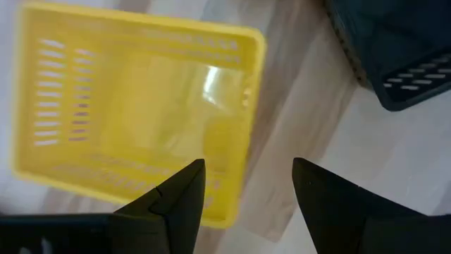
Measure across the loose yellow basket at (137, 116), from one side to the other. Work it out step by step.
Physical size ≈ 11.2 cm
Edge pixels: (117, 201), (144, 15)
Size in pixels = sqrt((144 - 117)^2 + (201 - 15)^2) = 188 px
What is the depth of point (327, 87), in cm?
17.3
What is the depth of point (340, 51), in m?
0.170
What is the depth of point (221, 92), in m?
0.184
